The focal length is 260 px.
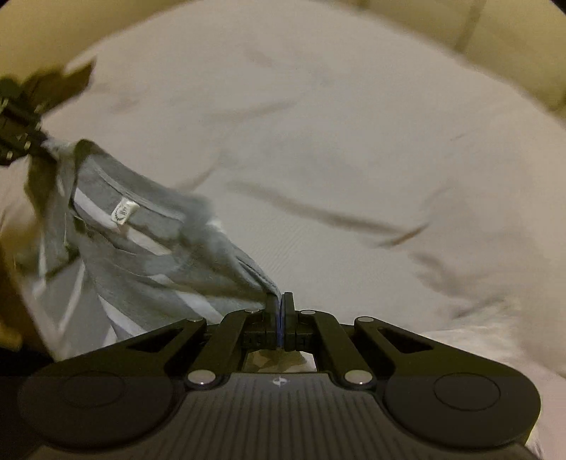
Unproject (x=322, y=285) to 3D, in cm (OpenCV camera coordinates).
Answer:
(4.5, 5.1, 32.3)

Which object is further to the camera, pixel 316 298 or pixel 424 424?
pixel 316 298

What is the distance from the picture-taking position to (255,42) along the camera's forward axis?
539 millimetres

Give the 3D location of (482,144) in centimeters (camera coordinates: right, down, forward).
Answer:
(42.9, -21.7, 42.5)

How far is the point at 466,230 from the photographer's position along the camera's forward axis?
33.4cm

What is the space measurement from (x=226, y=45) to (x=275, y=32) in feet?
0.497

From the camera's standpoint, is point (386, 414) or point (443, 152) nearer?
point (386, 414)

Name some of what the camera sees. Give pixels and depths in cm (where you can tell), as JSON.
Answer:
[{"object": "shirt", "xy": [148, 248]}, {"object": "label", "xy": [123, 211]}, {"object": "sheet", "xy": [353, 159], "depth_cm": 40.5}]

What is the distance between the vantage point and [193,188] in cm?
37.1

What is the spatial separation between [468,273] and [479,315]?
6.3 cm

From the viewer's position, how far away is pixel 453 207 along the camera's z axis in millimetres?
362

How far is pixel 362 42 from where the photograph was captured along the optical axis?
0.606 metres

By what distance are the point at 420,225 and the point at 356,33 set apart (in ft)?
2.372

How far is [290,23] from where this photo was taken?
613 mm

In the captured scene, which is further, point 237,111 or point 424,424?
point 237,111

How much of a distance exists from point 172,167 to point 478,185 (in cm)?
52.4

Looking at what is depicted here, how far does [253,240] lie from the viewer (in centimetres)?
34.1

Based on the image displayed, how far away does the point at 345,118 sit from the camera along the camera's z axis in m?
0.456
